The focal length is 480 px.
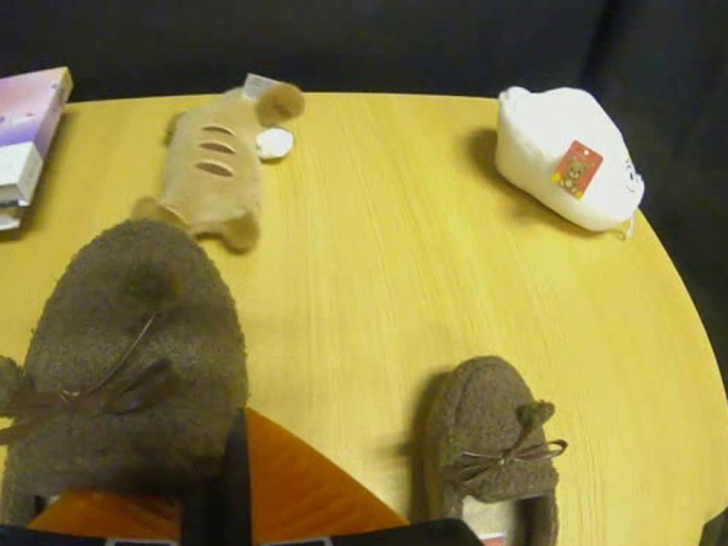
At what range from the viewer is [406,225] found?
1.529ft

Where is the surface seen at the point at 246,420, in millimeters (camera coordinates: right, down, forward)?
(-32, 50, 131)

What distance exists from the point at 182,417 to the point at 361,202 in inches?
15.33

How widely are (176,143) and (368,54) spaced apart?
400mm

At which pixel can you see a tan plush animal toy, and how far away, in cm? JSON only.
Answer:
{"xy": [220, 170], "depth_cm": 40.3}

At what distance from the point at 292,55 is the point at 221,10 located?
0.135 m

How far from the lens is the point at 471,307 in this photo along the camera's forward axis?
0.414 m

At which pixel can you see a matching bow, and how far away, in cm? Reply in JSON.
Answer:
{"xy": [491, 461], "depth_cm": 24.7}

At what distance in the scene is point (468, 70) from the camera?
74.5cm

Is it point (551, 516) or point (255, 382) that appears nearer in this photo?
point (551, 516)

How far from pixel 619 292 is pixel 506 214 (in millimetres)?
159

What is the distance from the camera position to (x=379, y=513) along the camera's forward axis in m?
0.089

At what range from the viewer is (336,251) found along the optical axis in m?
0.433

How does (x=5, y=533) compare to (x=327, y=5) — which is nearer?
(x=5, y=533)

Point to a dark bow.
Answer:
[119, 394]

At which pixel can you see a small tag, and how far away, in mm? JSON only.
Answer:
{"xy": [567, 159], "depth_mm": 416}

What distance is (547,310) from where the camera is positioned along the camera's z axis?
1.387 ft

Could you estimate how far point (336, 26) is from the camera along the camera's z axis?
618mm

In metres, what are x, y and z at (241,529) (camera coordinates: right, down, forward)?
(-0.019, 0.059, 0.080)

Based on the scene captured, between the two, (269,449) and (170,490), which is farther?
(269,449)

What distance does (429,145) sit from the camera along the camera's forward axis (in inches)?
22.06
